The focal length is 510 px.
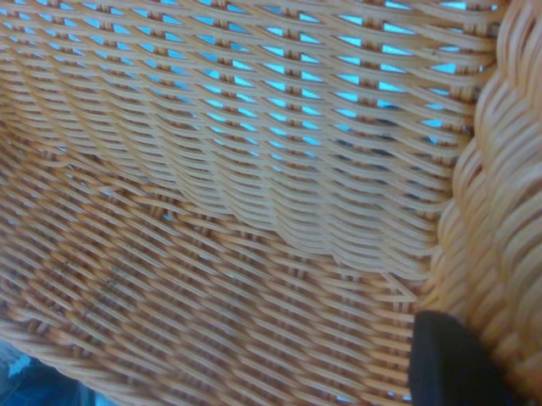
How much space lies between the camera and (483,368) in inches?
3.78

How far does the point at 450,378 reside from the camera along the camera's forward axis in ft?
0.307

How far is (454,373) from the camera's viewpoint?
9.5 cm

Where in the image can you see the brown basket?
(219, 211)

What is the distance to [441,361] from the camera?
0.099 metres

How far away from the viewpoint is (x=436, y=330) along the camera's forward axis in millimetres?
111
